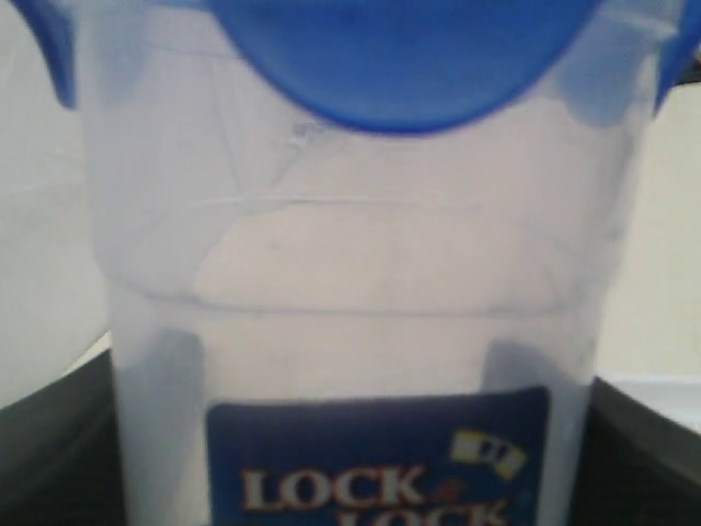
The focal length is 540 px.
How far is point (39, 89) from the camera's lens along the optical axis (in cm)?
46.1

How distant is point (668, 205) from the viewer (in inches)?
17.45

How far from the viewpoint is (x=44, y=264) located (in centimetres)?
45.2

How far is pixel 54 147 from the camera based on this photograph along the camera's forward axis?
468 millimetres

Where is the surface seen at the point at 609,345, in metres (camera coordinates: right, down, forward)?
(0.155, 0.063, 0.323)

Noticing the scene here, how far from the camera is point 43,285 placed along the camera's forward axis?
45.1 centimetres

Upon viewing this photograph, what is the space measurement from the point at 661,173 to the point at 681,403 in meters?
0.285

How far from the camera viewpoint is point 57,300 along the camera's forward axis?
461 millimetres

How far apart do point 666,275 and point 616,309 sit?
49 millimetres

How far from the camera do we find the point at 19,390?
428mm

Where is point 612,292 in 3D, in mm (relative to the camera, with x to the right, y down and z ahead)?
(178, 36, 366)

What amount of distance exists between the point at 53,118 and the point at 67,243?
0.108 m

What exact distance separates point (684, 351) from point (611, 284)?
0.077 metres

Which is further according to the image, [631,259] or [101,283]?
[101,283]

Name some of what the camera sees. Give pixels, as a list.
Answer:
- container (362,274)
- lid (405,55)

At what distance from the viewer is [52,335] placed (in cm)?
45.5

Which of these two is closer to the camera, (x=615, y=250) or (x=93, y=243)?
(x=615, y=250)
